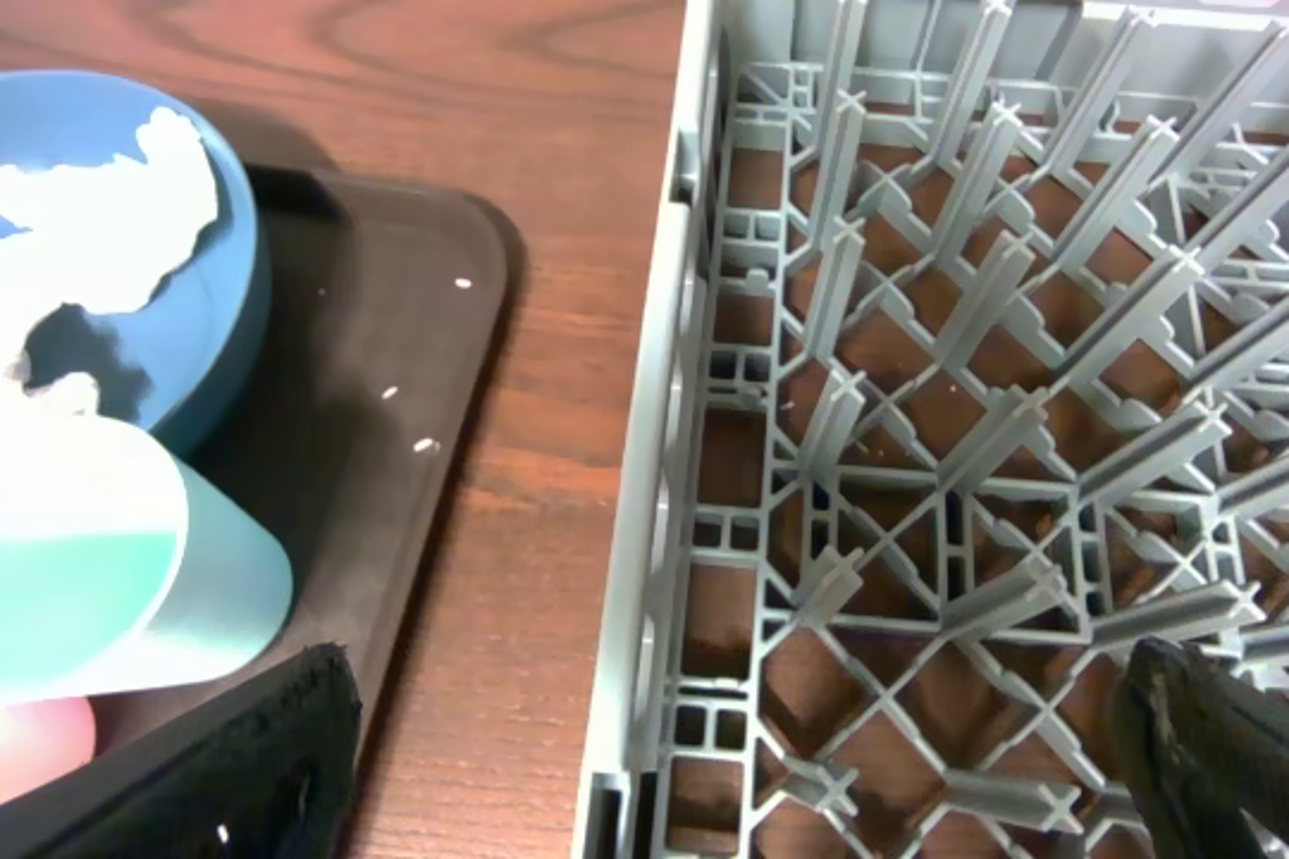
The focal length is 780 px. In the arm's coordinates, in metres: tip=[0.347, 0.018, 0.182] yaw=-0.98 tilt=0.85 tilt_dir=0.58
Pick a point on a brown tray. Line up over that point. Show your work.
Brown tray: at (397, 359)
Going straight down, the gripper lands at: (718, 751)
Error right in the image ≈ -0.134 m
Error up in the image ≈ 0.149 m
Image right, in the arm's axes = (cos(yaw), sin(yaw)) = (cos(-0.98), sin(-0.98)) = (0.557, -0.830)
Image up, in the arm's axes = (-sin(yaw), cos(yaw)) = (0.830, 0.557)
Move = error right × image right + error up × image up = -0.134 × (0.557, -0.830) + 0.149 × (0.830, 0.557) = (0.049, 0.194) m
Target = tip + move = (0.347, 0.018) + (0.049, 0.194) = (0.396, 0.212) m
Length of the move = √(0.049² + 0.194²) = 0.200 m
Lined up already (within 0.02 m)? 0.200 ≥ 0.02, so no
